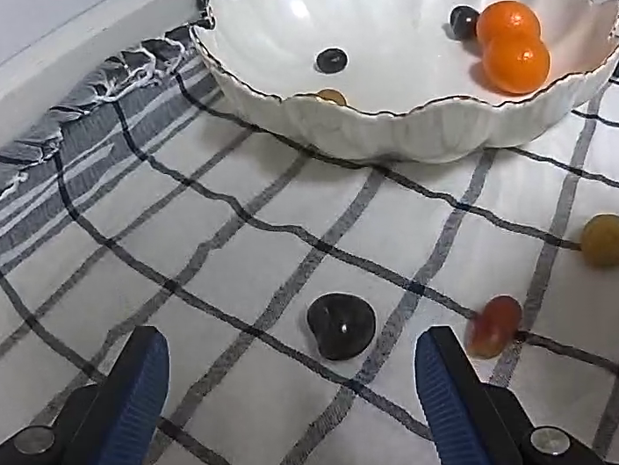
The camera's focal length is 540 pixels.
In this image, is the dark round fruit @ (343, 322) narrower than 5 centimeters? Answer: yes
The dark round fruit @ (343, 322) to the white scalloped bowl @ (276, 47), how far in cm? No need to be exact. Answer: ~25 centimeters
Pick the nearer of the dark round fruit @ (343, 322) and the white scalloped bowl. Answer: the dark round fruit
